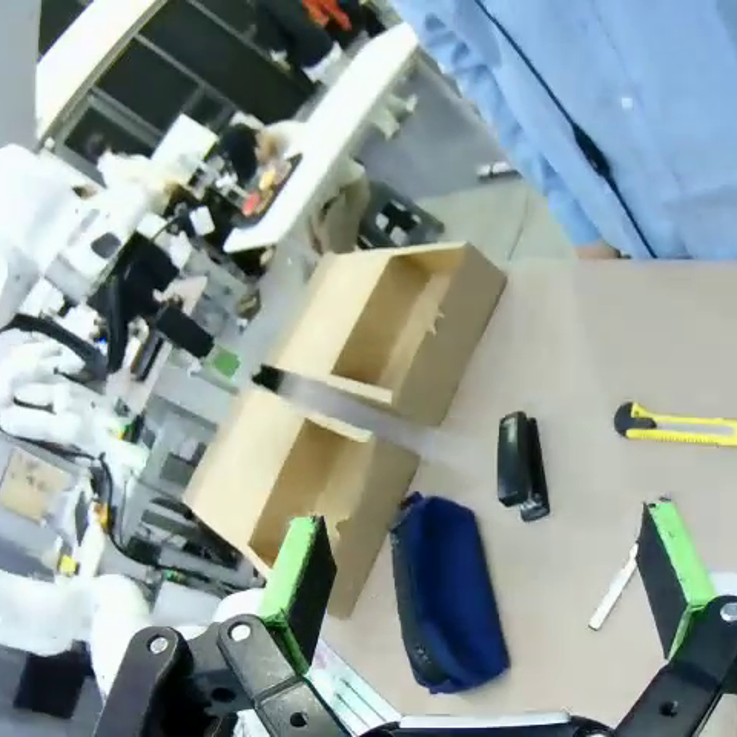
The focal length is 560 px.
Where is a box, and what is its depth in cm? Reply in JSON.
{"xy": [390, 326], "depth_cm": 88.8}
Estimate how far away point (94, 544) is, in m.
1.970
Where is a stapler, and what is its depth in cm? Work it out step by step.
Position in the image: (519, 449)
Endpoints: (510, 414), (526, 520)
Size in the image = √((526 - 510)² + (520 - 414)²) = 107 px
Actual size ≈ 11.7 cm
Distance = focal length · actual size / size in the image = 560 · 11.7 / 107 = 61.2 cm
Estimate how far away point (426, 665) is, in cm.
48.5
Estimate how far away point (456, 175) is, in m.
2.899
